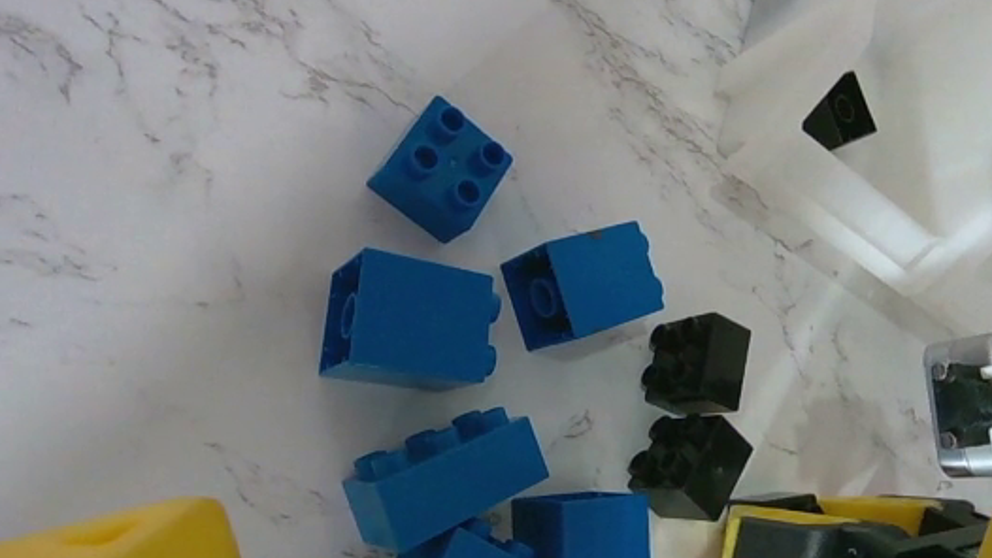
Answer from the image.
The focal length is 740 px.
Measured against the claw, the marble at [227, 32] lies left.
Seen from the camera, the marble at [227, 32] lies at a depth of 21.4 centimetres.
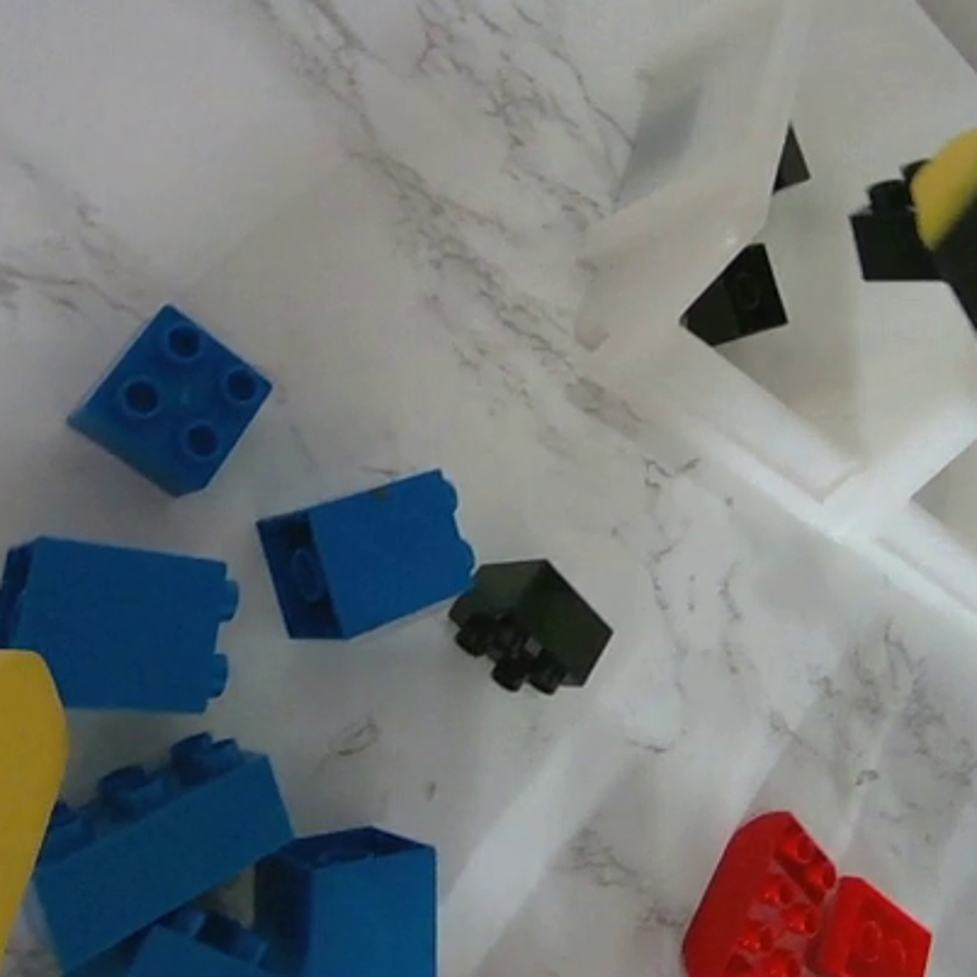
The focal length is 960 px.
Measured against the claw, the marble lies left.
Seen from the camera, the marble lies at a depth of 27.2 centimetres.
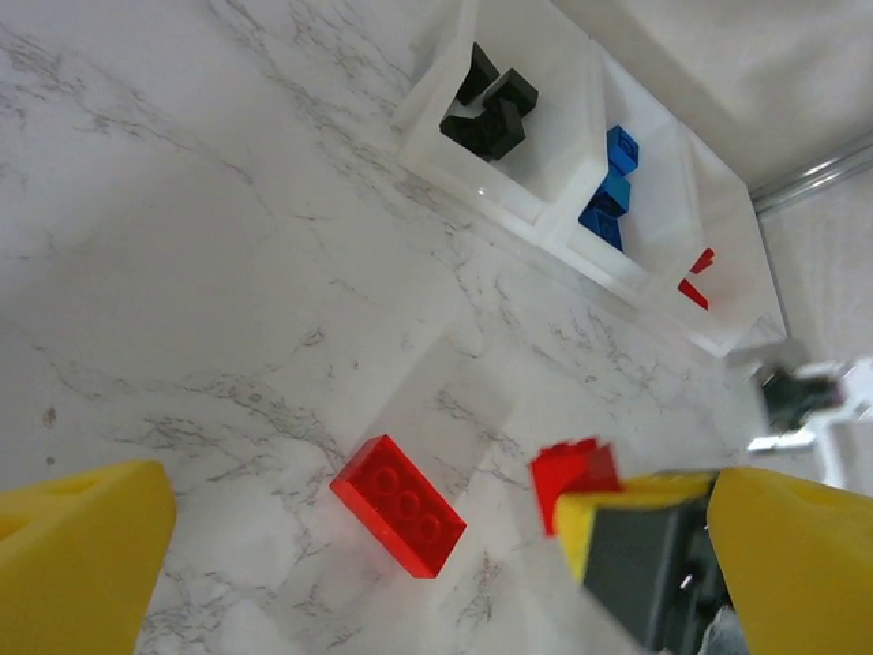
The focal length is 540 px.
Measured against the claw, the red cube at [379, 485] lies left.
Seen from the camera, the red cube at [379, 485] lies at a depth of 24.7 centimetres.
